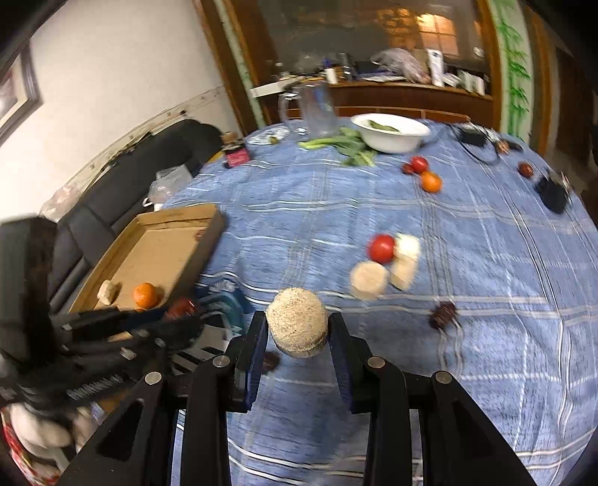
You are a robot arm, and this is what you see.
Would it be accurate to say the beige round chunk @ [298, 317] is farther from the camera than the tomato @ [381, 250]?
No.

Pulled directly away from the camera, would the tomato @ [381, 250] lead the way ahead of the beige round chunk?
Yes.

